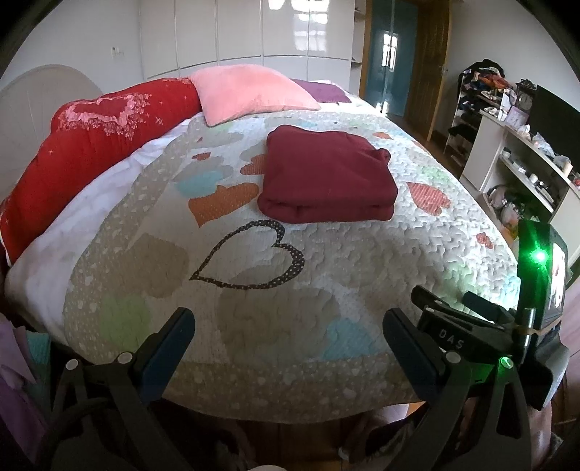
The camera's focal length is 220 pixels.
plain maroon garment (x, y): (326, 174)
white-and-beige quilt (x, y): (362, 261)
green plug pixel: not in view
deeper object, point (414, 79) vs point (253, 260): point (414, 79)
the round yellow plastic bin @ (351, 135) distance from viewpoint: not visible
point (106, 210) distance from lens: 31 centimeters
